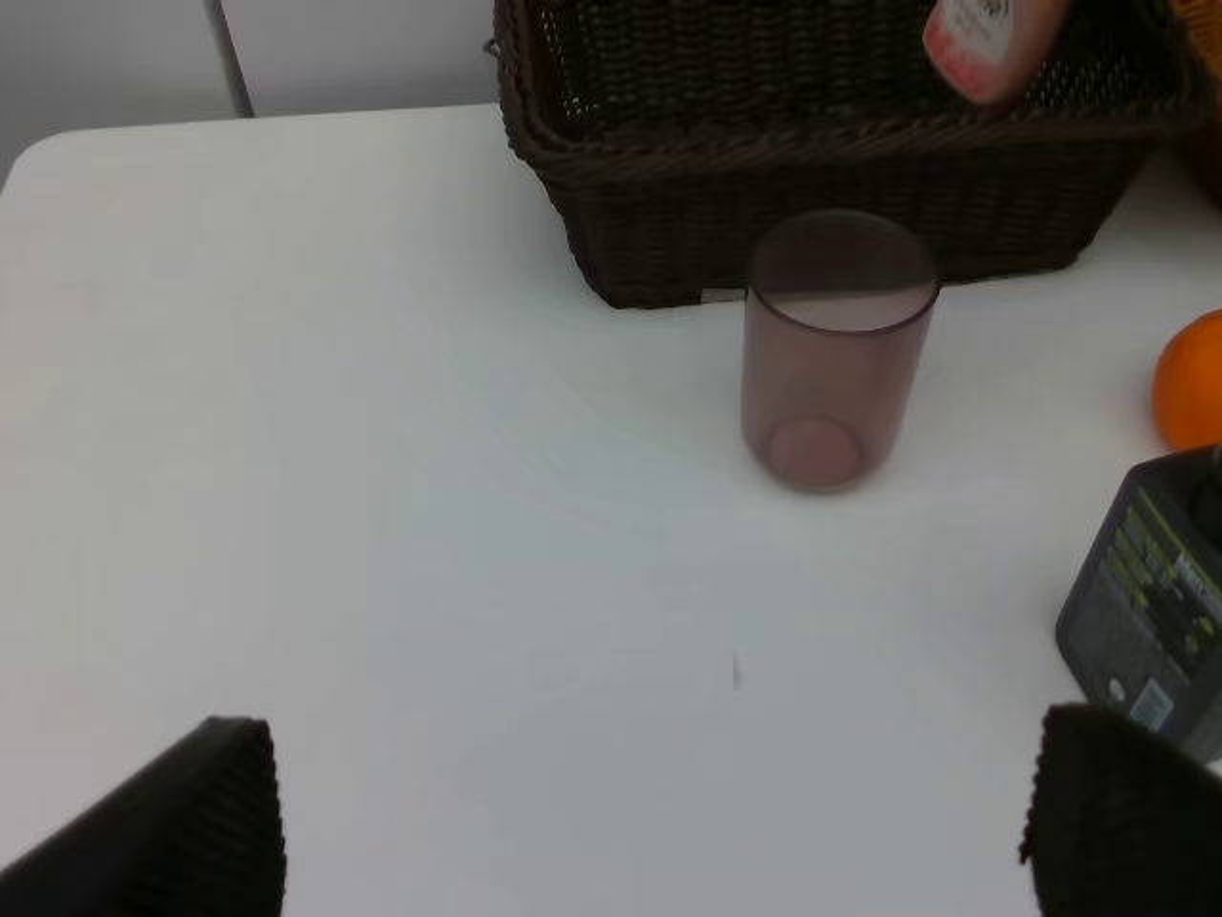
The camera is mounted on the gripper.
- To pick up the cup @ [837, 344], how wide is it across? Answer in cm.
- 6.5 centimetres
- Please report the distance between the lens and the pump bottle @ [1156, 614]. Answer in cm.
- 36.2 centimetres
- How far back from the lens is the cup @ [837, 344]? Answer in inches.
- 15.9 inches
